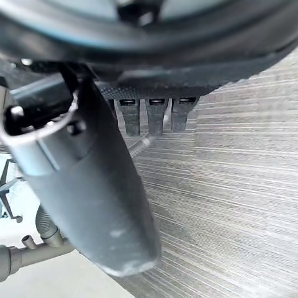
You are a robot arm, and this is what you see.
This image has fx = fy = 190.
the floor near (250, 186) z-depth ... 22.2 inches.
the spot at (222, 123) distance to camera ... 24.9 inches.
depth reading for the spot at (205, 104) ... 26.5 inches.
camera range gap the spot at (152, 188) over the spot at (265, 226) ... 9.6 inches.
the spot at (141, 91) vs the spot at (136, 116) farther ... The spot at (136, 116).
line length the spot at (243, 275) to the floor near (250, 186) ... 10.5 inches.
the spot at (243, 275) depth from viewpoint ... 22.1 inches.
